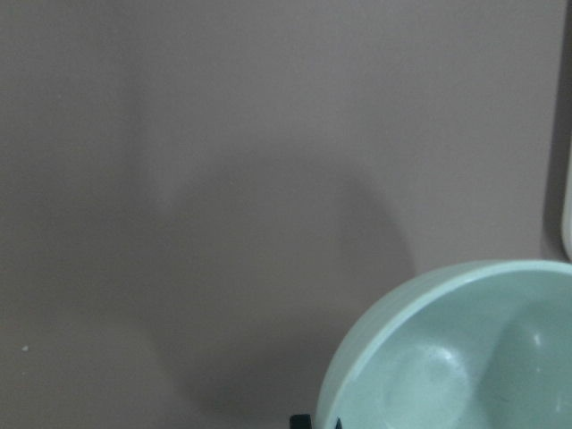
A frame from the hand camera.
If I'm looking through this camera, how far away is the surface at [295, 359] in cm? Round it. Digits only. 22
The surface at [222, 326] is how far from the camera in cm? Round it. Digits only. 21
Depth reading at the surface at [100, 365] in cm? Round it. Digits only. 19
